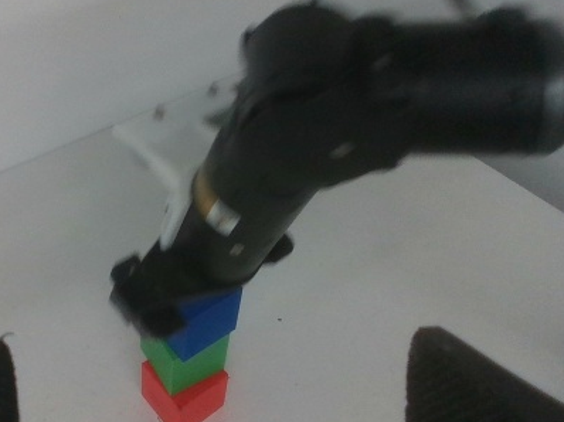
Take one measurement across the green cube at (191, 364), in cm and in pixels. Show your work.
Real span ≈ 5.6 cm
Edges: (153, 366), (223, 364)
Apparent span = sqrt((223 - 153)^2 + (366 - 364)^2) = 70 px
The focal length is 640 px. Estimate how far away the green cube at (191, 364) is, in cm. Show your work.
Depth = focal length * real span / apparent span = 640 * 5.6 / 70 = 51.2 cm
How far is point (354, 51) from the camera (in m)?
0.247
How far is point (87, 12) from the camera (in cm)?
69.0
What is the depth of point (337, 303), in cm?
62.2
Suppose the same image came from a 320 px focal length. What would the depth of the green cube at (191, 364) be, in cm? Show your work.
Depth = focal length * real span / apparent span = 320 * 5.6 / 70 = 25.6 cm
